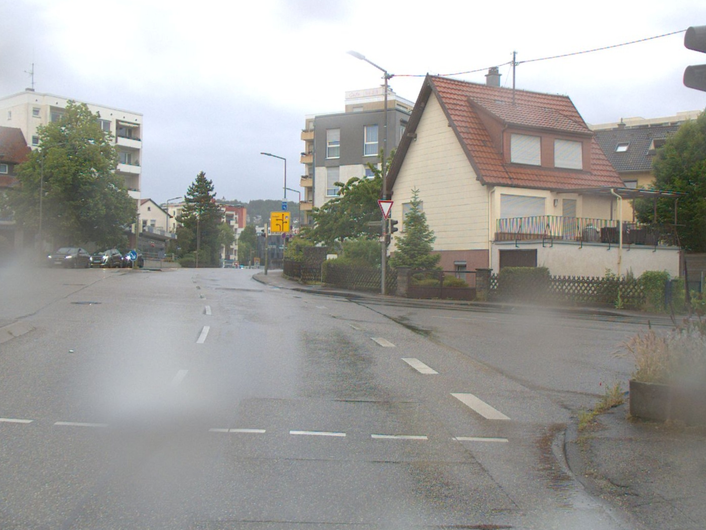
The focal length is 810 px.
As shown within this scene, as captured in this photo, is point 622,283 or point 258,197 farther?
point 258,197

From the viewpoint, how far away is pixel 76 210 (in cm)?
7214

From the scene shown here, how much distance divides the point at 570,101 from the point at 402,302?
17604 mm

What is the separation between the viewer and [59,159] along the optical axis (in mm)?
68306

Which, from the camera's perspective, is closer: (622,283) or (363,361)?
(363,361)

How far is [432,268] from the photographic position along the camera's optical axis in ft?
109

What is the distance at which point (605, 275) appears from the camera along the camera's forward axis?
31577mm

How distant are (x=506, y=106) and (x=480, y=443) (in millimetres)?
31341

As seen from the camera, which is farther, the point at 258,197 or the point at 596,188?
the point at 258,197

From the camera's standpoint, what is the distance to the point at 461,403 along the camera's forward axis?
8831 millimetres

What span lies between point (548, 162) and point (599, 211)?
3244mm

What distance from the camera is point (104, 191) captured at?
7201 centimetres

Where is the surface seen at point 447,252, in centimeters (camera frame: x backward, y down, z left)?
(-3521, -51, -408)

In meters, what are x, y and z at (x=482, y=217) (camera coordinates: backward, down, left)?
(-33.23, -1.85, -5.27)

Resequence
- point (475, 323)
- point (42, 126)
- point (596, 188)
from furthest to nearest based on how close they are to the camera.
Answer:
point (42, 126), point (596, 188), point (475, 323)

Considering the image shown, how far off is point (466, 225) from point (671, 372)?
26676 millimetres

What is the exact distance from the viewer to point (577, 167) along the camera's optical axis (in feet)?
118

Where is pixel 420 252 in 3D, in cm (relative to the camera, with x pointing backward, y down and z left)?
(-3224, -48, -266)

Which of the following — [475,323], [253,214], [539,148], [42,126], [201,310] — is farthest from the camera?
[42,126]

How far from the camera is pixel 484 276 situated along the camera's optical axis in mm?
28983

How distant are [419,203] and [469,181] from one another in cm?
265

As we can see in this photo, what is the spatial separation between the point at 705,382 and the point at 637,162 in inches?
1964

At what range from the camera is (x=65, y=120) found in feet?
242
